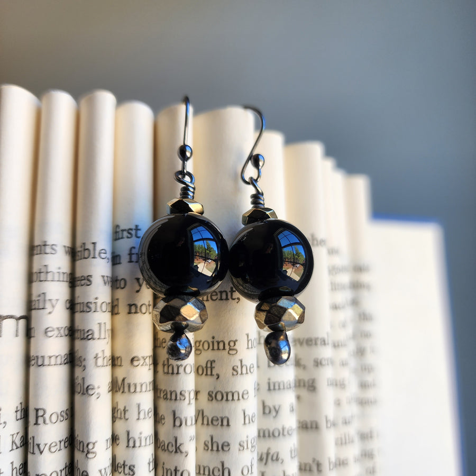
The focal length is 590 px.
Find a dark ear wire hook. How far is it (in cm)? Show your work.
Position in the image: (184, 158)
Endpoints: (185, 95), (185, 197)
Size in the image = 197 - 95 = 102 px
True size: about 1.7 cm
Depth = focal length * true size / size in the image = 590 * 1.7 / 102 = 9.8 cm
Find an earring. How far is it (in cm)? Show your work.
Position in the image: (183, 259)
Endpoints: (179, 358), (187, 98)
Size in the image = sqrt((187 - 179)^2 + (358 - 98)^2) = 260 px
True size: about 3.9 cm
Depth = focal length * true size / size in the image = 590 * 3.9 / 260 = 8.8 cm
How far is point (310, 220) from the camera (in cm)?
11.4
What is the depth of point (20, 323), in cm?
9.5
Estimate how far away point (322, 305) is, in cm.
11.2
